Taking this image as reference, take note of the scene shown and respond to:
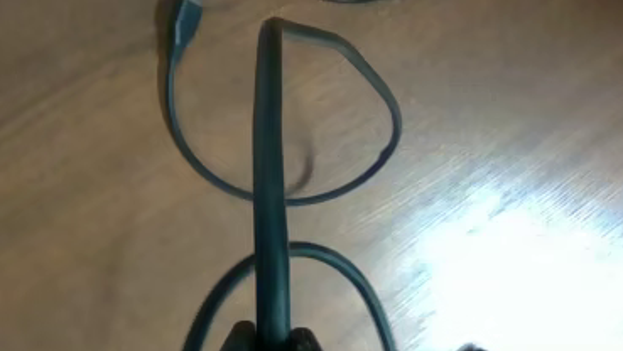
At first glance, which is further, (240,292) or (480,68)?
(480,68)

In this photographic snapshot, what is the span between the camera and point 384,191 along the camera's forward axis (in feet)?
1.367

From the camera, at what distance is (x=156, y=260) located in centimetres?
38.2

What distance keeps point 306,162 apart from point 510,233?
0.561 ft

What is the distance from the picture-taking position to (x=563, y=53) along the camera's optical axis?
44.9 centimetres

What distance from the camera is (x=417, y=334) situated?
0.421 m

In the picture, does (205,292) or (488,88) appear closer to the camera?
(205,292)

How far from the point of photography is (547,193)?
44.5 cm

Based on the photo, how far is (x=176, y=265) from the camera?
385mm

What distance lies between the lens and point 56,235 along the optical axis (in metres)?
0.368

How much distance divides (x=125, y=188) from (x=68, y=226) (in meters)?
0.047

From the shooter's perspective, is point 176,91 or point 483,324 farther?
point 483,324

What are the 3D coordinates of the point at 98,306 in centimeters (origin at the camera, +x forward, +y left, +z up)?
(37.3, 14.8, -9.1)

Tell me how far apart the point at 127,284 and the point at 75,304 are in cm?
3.7

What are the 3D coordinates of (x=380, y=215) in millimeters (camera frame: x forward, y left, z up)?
(416, -51, -29)

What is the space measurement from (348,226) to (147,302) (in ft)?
0.505

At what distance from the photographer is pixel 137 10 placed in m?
0.381

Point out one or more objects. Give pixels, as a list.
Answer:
- pinched cable (270,162)
